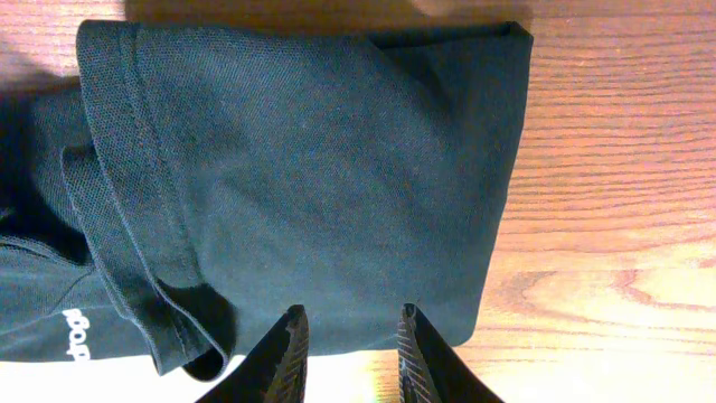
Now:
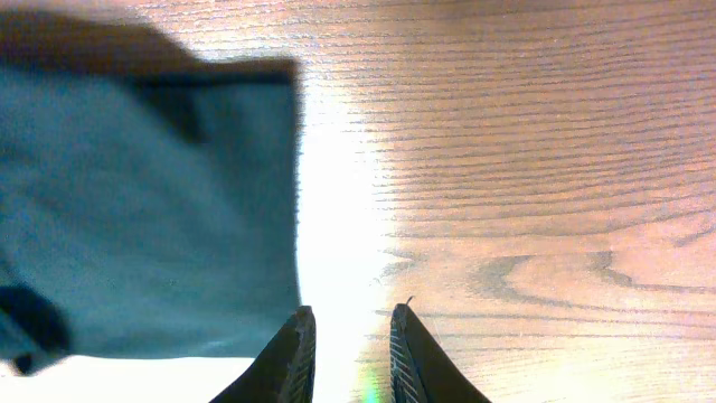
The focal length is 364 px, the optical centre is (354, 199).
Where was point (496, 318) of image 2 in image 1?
[511, 331]
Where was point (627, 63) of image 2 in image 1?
[689, 78]
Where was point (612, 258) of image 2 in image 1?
[636, 276]
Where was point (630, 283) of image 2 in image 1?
[649, 301]
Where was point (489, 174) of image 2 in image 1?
[526, 188]
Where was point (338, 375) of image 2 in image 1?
[344, 383]
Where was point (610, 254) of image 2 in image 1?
[634, 272]
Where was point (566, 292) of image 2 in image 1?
[585, 308]
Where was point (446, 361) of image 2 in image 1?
on the gripper
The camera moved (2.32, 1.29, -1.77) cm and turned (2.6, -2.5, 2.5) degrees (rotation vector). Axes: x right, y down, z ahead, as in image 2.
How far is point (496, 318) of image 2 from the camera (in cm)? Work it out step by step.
In image 1: (511, 331)
Lens distortion: small
Without the rotation = (511, 331) rotated by (-2.6, 2.5, -2.5) degrees = (539, 345)
Disparity in x = 539 - 496 = 43 px
Pixels from centre = 539 - 354 = 185 px
Depth = (focal length × move right - pixels from centre × move ahead) / disparity = (364 × 2.32 - 185 × (-1.77)) / 43 = (844.48 - (-327.45)) / 43 = 1171.93 / 43 = 27.3 cm
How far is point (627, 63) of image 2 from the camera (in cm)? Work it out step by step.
In image 1: (689, 78)
Lens distortion: small
Without the rotation = (689, 78) rotated by (-2.6, 2.5, -2.5) degrees = (709, 76)
Disparity in x = 709 - 627 = 82 px
Pixels from centre = 709 - 354 = 355 px
Depth = (focal length × move right - pixels from centre × move ahead) / disparity = (364 × 2.32 - 355 × (-1.77)) / 82 = (844.48 - (-628.35)) / 82 = 1472.83 / 82 = 18.0 cm
